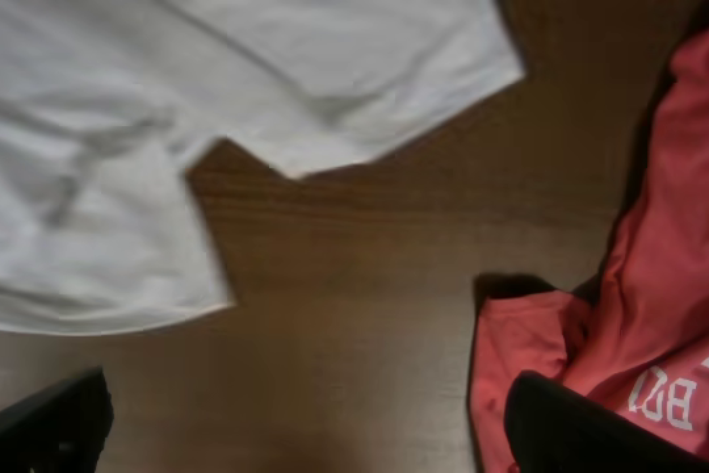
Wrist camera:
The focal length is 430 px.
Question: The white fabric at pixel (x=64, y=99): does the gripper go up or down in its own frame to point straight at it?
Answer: up

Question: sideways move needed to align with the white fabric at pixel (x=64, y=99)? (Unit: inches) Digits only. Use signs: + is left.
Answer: +7.9

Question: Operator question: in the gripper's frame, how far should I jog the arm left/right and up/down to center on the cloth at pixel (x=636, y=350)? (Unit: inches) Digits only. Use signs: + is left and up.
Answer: -9.7, -5.5

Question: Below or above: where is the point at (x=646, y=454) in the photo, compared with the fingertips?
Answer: below

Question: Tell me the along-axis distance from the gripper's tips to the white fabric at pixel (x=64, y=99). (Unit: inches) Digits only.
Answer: 11.2

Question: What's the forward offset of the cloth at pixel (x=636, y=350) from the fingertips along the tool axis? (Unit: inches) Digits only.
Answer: 7.2

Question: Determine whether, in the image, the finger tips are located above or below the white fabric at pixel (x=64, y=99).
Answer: below

